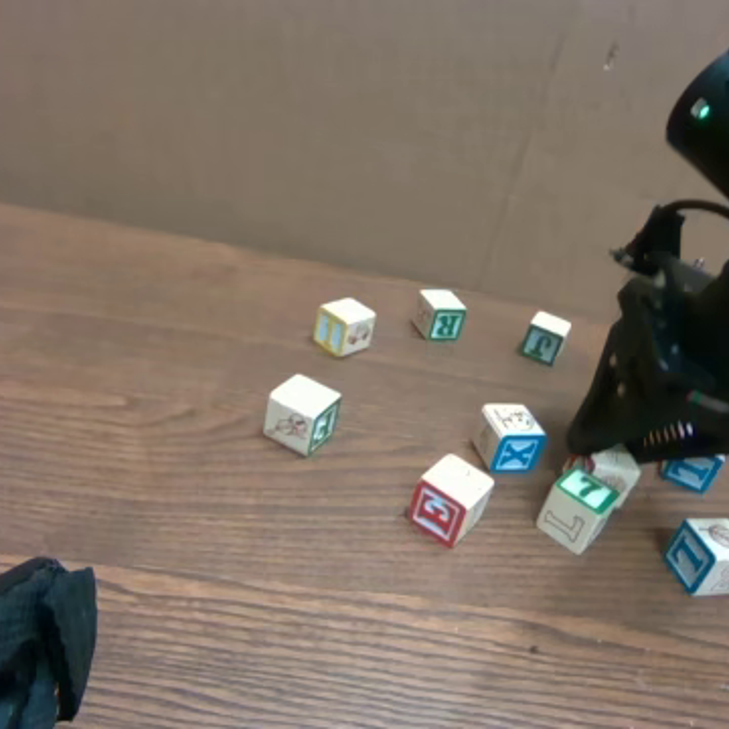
1. Looking down from my wrist, is the pale wooden cube @ (300, 424) off to my left?
1) Yes
2) No
1
2. Which side of the fingers is the block @ (709, 555) on, and how far over?
1) right 16.3cm
2) left 16.3cm
1
3. Is the green-lettered cube @ (440, 314) positioned to the left or right of the gripper in this frame?
1) right
2) left
1
4. 10cm forward along the gripper axis — would that still leave it short of the block @ (709, 555)?
1) No
2) Yes
2
5. Would the pale wooden cube @ (300, 424) remain out ahead of the end effector after it moves 20cm forward?
1) No
2) Yes
2
6. How far ahead of your fingertips is the green-lettered cube @ (440, 314), counting only the way the gripper faces?
1) 23.7cm
2) 40.8cm
2
